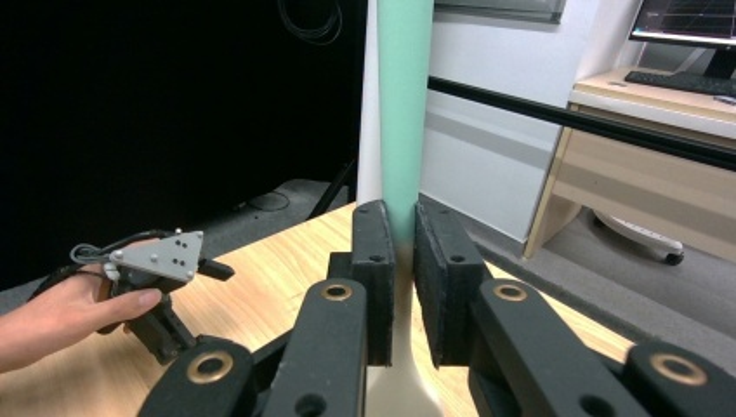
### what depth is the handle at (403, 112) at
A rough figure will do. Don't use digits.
Nine centimetres

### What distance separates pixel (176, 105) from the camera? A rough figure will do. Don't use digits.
One hundred thirty-nine centimetres

